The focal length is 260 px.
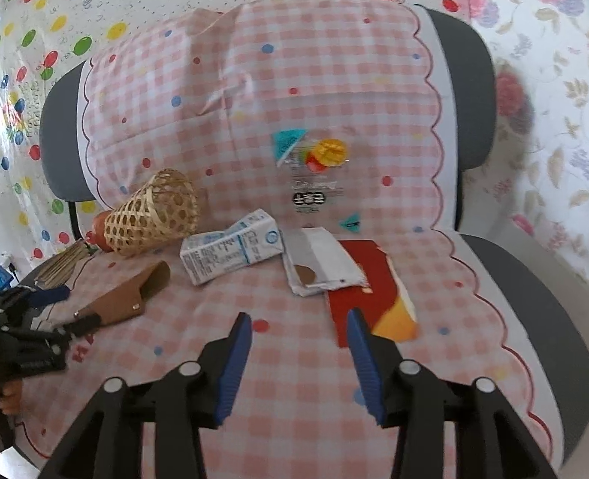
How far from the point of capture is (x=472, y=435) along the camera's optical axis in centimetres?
4.2

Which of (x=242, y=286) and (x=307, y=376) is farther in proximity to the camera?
(x=242, y=286)

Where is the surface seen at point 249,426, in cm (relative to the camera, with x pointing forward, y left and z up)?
(14.0, 3.0, -12.1)

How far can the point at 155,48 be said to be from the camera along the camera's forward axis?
0.859ft

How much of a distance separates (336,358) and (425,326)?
88mm

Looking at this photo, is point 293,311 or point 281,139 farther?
point 281,139

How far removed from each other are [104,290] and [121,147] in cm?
20.8

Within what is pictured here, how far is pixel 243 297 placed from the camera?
24.4 centimetres

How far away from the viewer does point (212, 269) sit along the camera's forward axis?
10.51 inches

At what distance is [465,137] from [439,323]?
0.259 meters

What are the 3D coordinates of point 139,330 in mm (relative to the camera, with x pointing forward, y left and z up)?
(203, 143, -81)

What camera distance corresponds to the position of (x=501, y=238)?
1.601ft

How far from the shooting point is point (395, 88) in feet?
0.928

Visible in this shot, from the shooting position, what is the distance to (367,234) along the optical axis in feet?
1.156

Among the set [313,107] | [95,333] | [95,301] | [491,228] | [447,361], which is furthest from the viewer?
[491,228]

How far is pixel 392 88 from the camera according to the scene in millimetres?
283

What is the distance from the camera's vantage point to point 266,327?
21.4cm

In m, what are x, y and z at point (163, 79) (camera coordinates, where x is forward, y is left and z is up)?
(0.272, 0.172, 0.214)

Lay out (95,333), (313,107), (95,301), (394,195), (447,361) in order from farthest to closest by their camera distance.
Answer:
(394,195), (313,107), (95,301), (95,333), (447,361)

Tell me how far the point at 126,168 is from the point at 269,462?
15.86 inches

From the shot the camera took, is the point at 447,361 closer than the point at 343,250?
Yes

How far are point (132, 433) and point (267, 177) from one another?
0.324 m

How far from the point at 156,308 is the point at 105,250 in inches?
8.53
